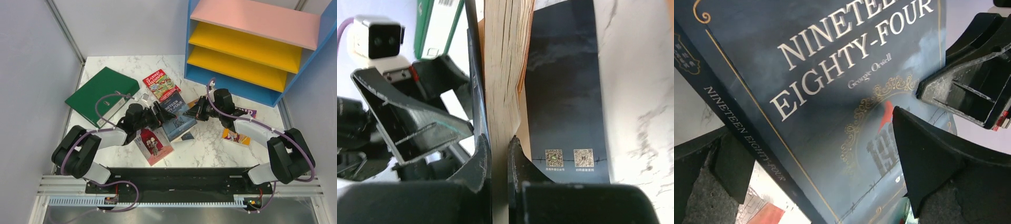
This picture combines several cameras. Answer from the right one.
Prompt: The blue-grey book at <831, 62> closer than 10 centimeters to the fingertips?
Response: yes

